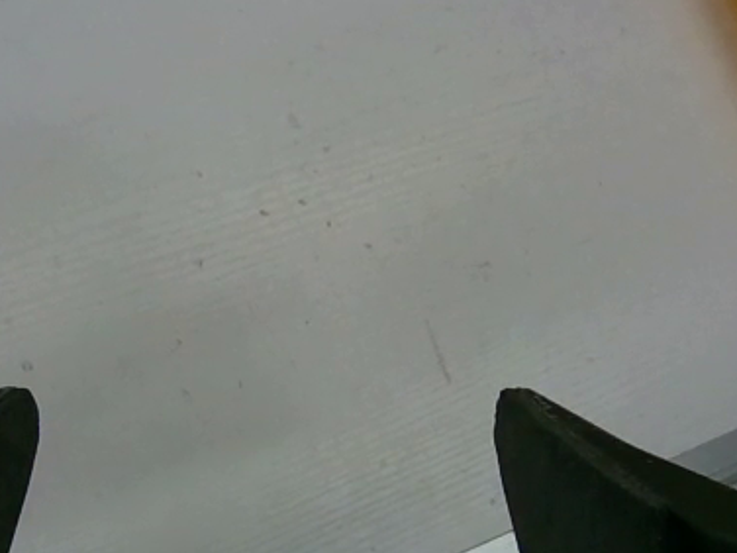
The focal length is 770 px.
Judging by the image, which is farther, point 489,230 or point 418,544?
point 489,230

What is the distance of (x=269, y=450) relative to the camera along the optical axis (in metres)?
0.325

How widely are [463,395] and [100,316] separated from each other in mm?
164

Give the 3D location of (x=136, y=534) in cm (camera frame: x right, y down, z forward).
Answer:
(-9.7, 10.8, 30.8)

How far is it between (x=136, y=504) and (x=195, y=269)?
0.103 meters

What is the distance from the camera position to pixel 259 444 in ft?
1.065

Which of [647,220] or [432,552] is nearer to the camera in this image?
[432,552]

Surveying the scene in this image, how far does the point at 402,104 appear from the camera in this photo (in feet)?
1.188

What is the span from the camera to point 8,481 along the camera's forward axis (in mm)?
128

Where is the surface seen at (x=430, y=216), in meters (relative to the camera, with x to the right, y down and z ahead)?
(0.027, -0.027, 0.357)

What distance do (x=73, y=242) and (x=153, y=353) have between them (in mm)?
59

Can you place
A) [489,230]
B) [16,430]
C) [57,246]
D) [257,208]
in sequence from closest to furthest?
1. [16,430]
2. [57,246]
3. [257,208]
4. [489,230]

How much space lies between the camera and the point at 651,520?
0.287 ft

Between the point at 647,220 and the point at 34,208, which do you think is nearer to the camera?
the point at 34,208

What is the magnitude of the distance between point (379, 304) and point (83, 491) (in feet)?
0.494

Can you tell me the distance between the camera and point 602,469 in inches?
3.99

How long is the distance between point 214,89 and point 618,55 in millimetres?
197

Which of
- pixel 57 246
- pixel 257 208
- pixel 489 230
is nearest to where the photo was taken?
pixel 57 246

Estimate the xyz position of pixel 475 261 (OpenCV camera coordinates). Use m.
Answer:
(0.048, -0.006, 0.359)

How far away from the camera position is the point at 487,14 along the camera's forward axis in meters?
0.378

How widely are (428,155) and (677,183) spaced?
0.125 metres

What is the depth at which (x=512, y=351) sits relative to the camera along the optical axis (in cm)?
35.7

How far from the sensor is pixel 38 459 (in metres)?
0.303
